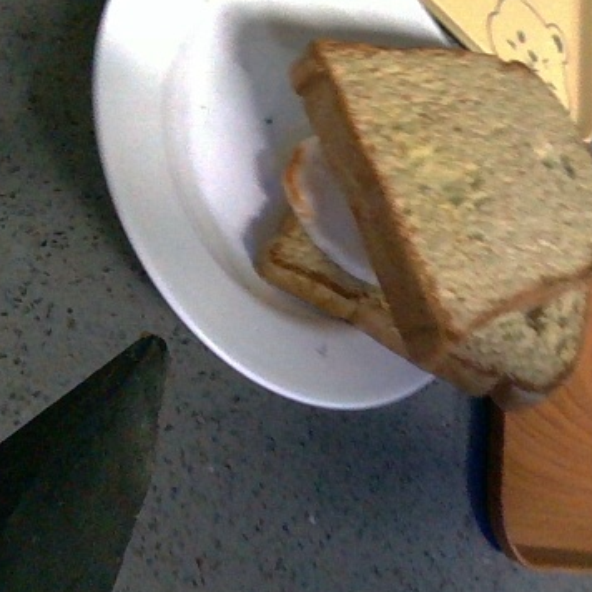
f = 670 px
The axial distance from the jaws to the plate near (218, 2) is one hundred seventy-five millimetres.
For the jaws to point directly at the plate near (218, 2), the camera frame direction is up.
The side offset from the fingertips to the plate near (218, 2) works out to sixty-five millimetres left.
